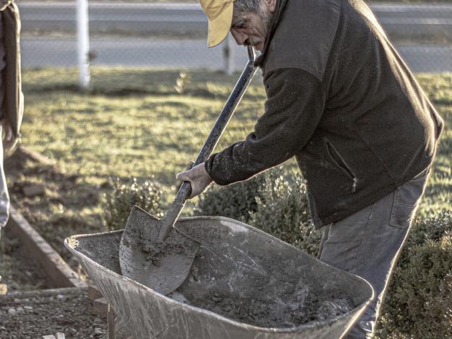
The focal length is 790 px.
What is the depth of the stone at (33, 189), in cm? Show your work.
Opposite edges: (22, 192), (45, 188)
Physical size ≈ 20.2 cm
Apparent size = sqrt((45 - 22)^2 + (192 - 188)^2) = 23 px
Distance from the camera = focal length * physical size / apparent size = 790 * 20.2 / 23 = 693.8 cm
